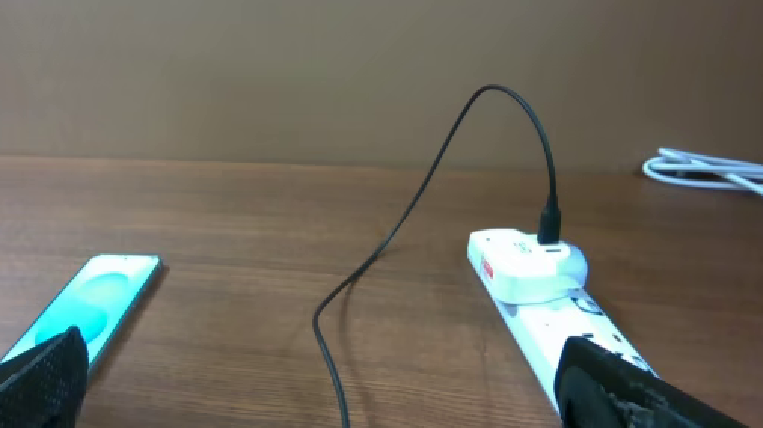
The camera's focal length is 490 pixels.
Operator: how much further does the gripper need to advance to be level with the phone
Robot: For the fingertips to be even with the phone, the arm must advance 24 cm.
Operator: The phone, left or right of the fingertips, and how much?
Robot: Compared with the fingertips, the phone sits off to the side by 18 cm left.
